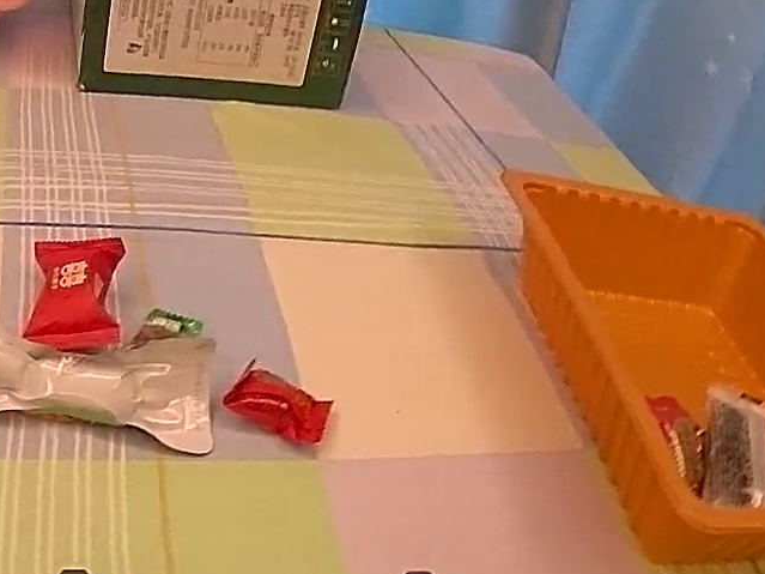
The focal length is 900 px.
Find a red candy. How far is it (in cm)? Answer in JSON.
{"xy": [263, 400], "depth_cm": 40.4}
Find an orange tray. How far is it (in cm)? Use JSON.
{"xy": [649, 298], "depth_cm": 56.5}
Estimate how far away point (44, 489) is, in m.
0.36
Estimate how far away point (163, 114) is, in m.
0.62
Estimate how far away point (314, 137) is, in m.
0.64
